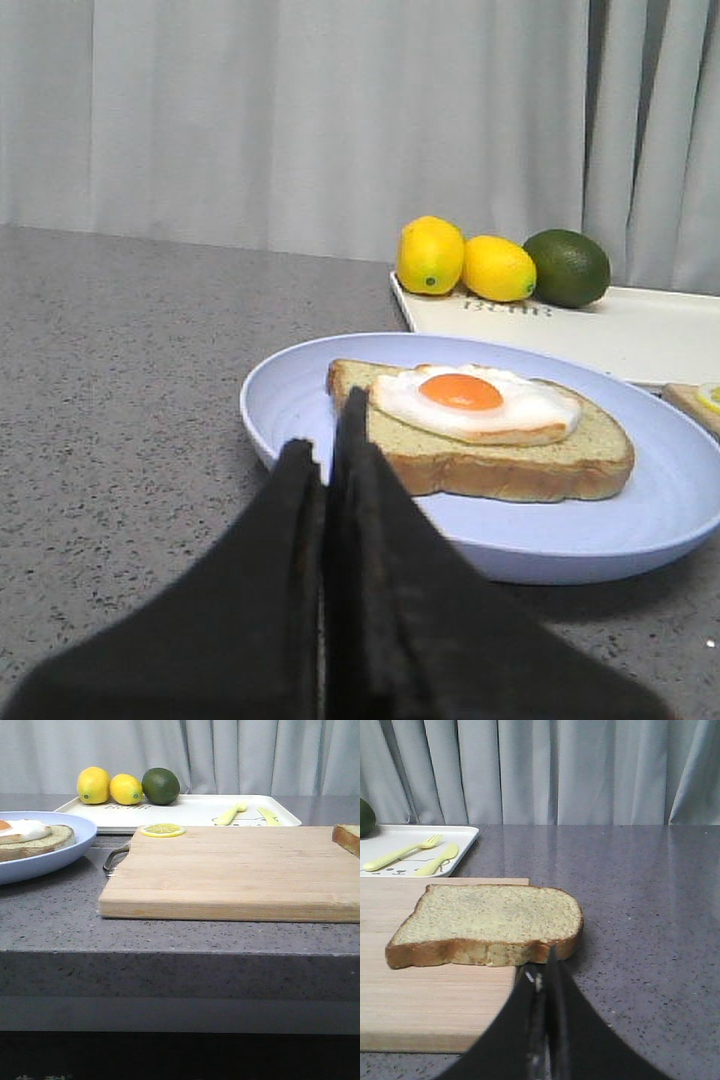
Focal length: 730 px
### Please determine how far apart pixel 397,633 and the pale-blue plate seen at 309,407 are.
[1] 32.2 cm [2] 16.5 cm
1

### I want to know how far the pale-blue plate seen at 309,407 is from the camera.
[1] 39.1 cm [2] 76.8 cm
1

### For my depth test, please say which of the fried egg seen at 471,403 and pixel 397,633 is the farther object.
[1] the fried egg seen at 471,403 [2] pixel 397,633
1

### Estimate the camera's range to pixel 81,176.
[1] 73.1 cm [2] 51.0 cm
1

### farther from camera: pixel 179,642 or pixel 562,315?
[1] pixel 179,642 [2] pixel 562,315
2

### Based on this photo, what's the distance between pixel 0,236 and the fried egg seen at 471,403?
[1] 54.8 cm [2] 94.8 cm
1

